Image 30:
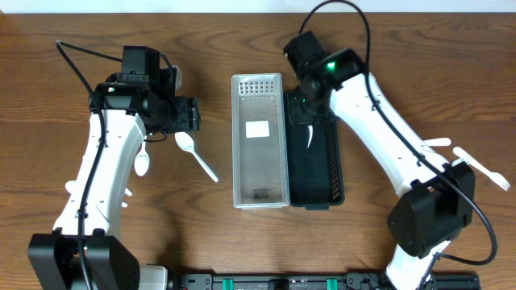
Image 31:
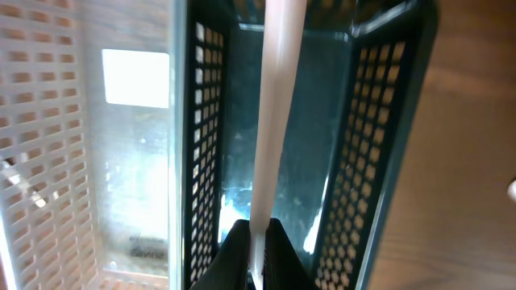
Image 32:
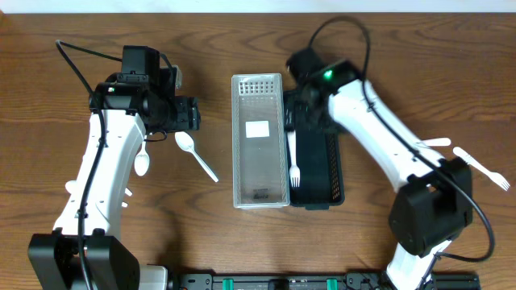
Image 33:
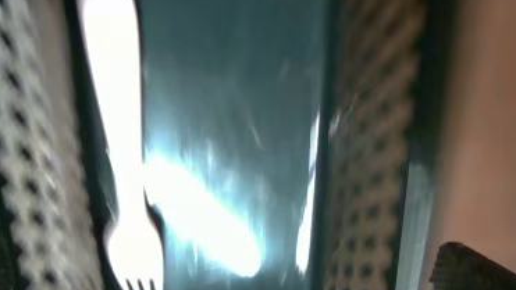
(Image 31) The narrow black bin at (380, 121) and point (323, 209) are 0.113 m apart.
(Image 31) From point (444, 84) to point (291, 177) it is 0.151 m.
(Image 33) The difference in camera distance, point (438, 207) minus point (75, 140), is 0.048 m.
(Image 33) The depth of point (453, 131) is 0.221 m.
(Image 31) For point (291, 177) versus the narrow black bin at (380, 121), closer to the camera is the narrow black bin at (380, 121).
